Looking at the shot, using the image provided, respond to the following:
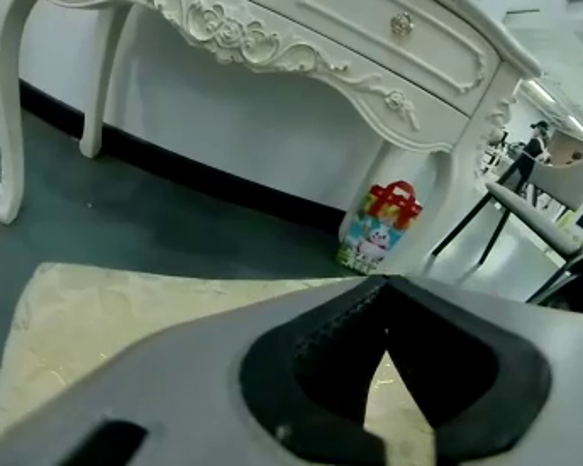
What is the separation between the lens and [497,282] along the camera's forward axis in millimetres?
1089

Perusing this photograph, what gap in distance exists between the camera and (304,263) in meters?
0.860

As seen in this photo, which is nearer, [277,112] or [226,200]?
[277,112]

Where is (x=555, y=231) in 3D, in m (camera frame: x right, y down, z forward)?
(0.927, 0.074, 0.632)

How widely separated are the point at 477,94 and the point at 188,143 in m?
0.835

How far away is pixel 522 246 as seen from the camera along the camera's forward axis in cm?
148.8

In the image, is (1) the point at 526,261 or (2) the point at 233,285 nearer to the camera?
(2) the point at 233,285

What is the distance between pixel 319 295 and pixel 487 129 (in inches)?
17.21

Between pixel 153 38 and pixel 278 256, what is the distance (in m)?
0.762

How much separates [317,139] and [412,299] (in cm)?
77.0

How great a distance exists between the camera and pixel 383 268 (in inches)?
22.91

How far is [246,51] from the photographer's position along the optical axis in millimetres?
294

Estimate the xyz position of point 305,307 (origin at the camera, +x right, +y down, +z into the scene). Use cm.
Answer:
(0.4, 2.6, 9.5)

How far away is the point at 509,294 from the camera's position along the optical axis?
1.042 m

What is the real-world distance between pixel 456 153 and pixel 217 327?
444 millimetres

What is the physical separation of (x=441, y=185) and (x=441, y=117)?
5.92 inches

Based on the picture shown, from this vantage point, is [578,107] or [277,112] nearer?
[277,112]

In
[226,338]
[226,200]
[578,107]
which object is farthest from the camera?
[578,107]

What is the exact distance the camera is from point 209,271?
73.1 centimetres

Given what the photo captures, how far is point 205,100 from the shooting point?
0.735 meters

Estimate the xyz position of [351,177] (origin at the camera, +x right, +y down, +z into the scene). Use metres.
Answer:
(0.204, -0.191, 0.868)

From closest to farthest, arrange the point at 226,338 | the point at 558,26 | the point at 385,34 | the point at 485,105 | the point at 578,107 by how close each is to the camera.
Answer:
the point at 226,338 < the point at 385,34 < the point at 485,105 < the point at 558,26 < the point at 578,107

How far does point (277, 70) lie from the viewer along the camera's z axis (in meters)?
0.310
